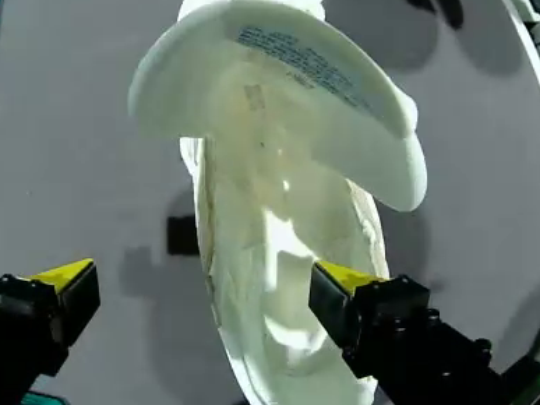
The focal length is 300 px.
What distance separates the shoe at (x=285, y=217) from pixel (x=175, y=316) (inches)? A rough figure will do. Roughly 5 inches.
Not the pixel distance, the real one: how far is pixel (x=109, y=340) from pixel (x=275, y=232) (inches)? A rough figure will do. 7 inches or so.
Can you measure pixel (x=462, y=77) to pixel (x=25, y=7) (inches)? A rough figure will do. Approximately 18 inches.
How far from the camera would you say pixel (x=462, y=77) is (inches)? A rough figure will do. Roughly 8 inches from the viewpoint.
farther from camera: the shoe at (x=285, y=217) than pixel (x=175, y=316)? True or false? False
